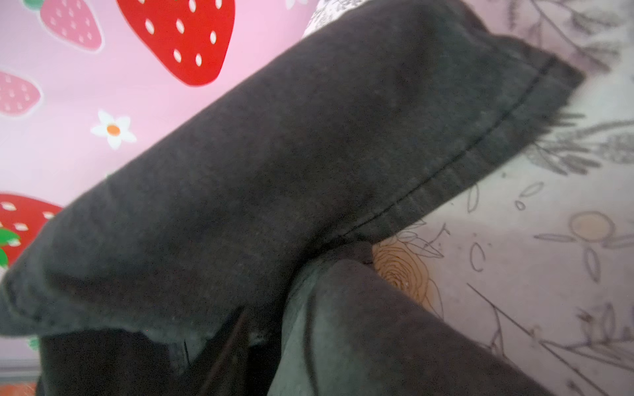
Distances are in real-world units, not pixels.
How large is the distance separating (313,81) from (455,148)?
0.246ft

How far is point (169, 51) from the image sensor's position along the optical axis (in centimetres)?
37.7

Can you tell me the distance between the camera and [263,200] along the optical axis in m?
0.11

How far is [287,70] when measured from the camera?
10.4 centimetres

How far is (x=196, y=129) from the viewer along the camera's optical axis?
101 mm

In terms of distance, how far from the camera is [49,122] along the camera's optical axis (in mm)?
363

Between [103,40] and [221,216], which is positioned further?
[103,40]

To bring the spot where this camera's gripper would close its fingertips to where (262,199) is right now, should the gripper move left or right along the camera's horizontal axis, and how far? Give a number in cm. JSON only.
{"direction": "left", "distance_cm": 2.5}

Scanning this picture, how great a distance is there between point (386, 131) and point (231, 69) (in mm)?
408

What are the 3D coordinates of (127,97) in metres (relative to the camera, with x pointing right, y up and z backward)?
(-0.322, 0.156, -0.384)

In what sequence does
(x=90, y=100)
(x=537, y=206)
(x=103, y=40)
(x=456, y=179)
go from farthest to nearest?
(x=90, y=100) → (x=103, y=40) → (x=456, y=179) → (x=537, y=206)

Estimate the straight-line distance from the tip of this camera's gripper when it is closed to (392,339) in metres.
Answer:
0.04

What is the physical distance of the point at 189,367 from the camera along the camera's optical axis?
0.06m

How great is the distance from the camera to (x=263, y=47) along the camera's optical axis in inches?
16.61

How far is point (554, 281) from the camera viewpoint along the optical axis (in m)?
0.07

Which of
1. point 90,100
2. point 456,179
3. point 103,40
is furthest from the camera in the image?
point 90,100

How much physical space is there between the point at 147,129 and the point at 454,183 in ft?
1.64

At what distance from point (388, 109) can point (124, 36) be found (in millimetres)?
455

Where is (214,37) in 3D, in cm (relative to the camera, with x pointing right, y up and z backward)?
(-17.5, 25.8, -39.1)

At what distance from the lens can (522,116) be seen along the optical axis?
3.66 inches

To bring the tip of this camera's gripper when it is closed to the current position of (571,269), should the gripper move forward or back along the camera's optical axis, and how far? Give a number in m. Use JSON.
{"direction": "back", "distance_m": 0.023}

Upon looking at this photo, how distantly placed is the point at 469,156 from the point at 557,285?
5.5 cm

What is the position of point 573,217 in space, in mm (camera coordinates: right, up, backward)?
(87, -8, -74)

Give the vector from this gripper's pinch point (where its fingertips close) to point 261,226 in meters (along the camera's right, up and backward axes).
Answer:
(-0.026, 0.034, -0.022)

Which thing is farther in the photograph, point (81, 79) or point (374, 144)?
point (81, 79)

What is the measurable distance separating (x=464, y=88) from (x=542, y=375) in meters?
0.11
